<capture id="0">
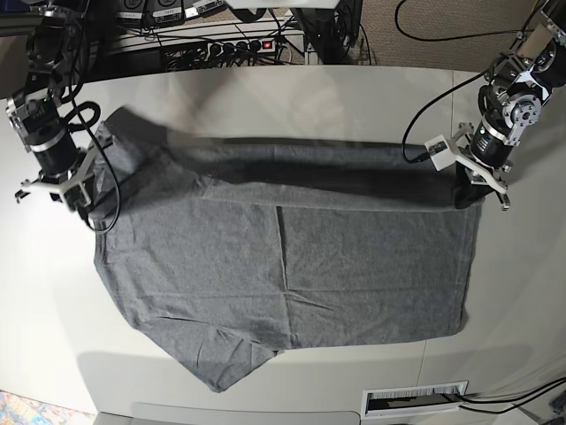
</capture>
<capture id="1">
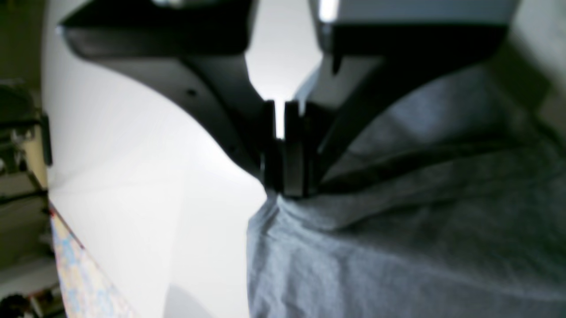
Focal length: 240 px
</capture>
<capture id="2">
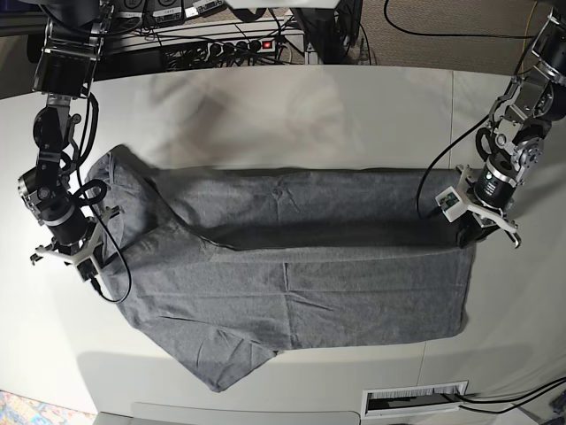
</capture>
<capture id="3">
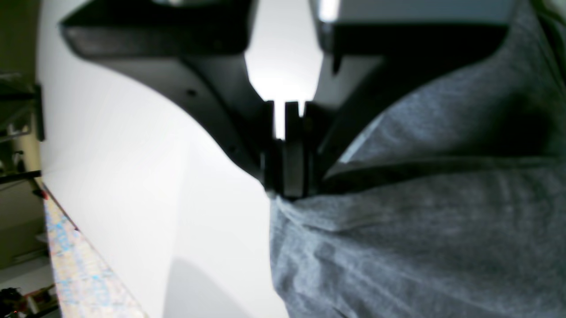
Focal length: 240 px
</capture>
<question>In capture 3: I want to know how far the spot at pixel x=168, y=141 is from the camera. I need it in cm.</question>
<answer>34.8 cm</answer>
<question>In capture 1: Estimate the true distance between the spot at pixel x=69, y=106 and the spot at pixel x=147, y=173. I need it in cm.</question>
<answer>32.0 cm</answer>
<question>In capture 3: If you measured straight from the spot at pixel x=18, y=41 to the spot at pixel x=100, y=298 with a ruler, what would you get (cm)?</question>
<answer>165.2 cm</answer>
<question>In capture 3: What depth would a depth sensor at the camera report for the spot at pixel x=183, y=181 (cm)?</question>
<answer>34.7 cm</answer>
